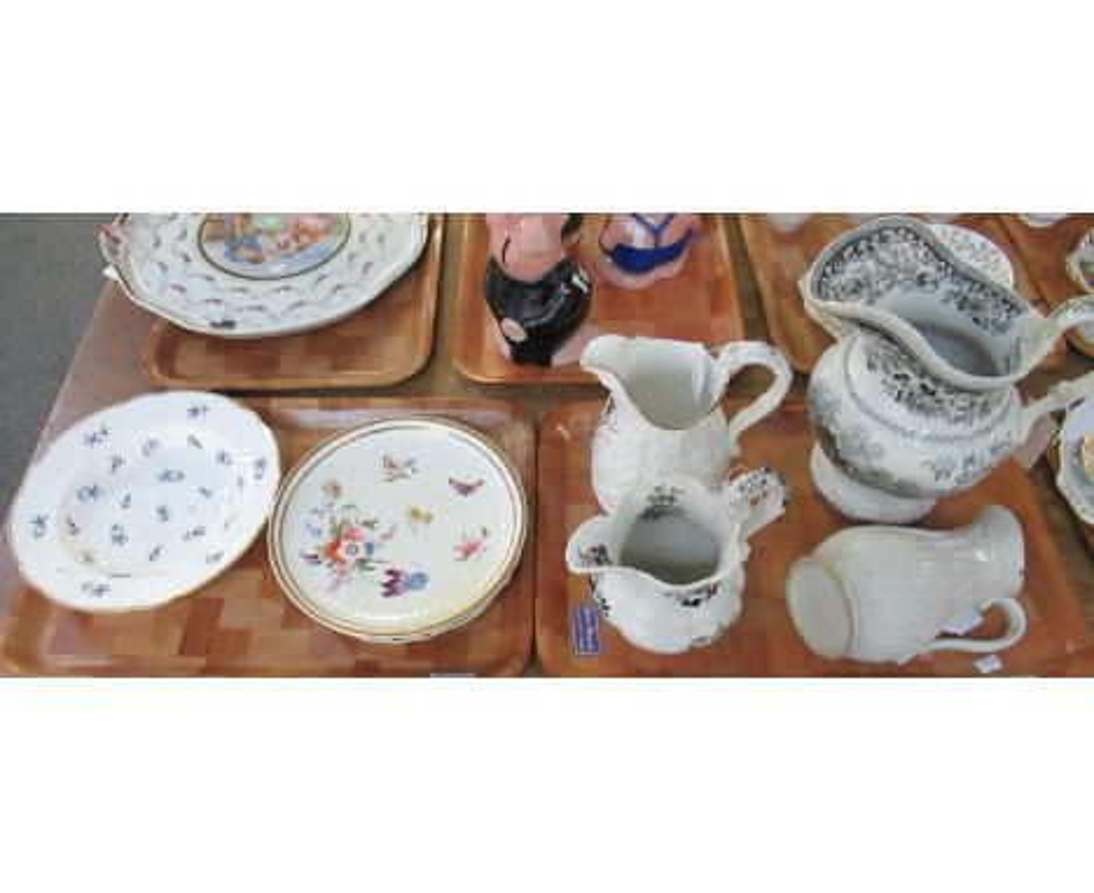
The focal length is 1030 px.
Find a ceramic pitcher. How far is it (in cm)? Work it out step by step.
Position in the image: (908, 587)
Edge pixels: (791, 611), (1022, 566)
Size in the image = √((1022 - 791)² + (611 - 566)²) = 235 px
True size ≈ 18.9 cm
Distance = focal length × true size / size in the image = 1030 × 18.9 / 235 = 82.8 cm
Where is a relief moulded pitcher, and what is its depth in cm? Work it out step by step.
Position in the image: (674, 557)
Edge pixels: (601, 611), (781, 480)
Size in the image = √((781 - 601)² + (611 - 480)²) = 223 px
True size ≈ 17.1 cm
Distance = focal length × true size / size in the image = 1030 × 17.1 / 223 = 79.0 cm
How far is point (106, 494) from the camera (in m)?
0.953
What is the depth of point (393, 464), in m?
0.961
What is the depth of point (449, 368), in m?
1.057
